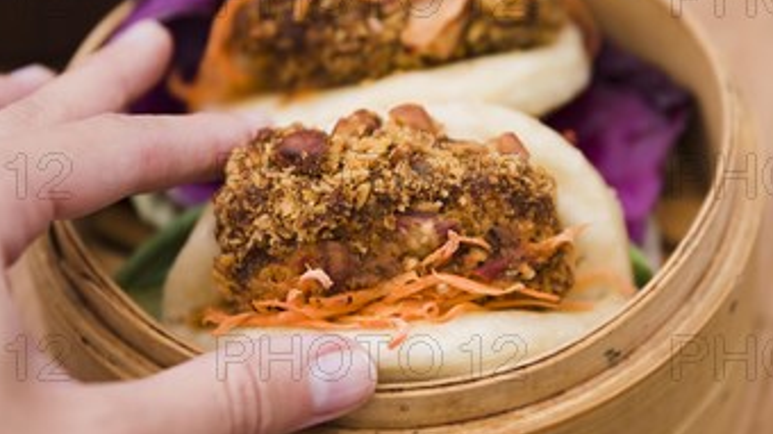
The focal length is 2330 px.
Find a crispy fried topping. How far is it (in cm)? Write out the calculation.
Location: (387, 214)
Edges: (219, 210), (569, 232)
Size in the image = √((569 - 219)² + (232 - 210)²) = 351 px
Physical size ≈ 7.8 cm
Distance = focal length · physical size / size in the image = 2330 · 7.8 / 351 = 51.8 cm
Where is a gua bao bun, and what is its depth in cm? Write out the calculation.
Location: (360, 192)
Edges: (183, 251), (624, 237)
Size in the image = √((624 - 183)² + (251 - 237)²) = 441 px
Physical size ≈ 9.8 cm
Distance = focal length · physical size / size in the image = 2330 · 9.8 / 441 = 51.8 cm
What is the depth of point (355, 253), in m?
0.516
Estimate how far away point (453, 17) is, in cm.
56.6
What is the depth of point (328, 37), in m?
0.571
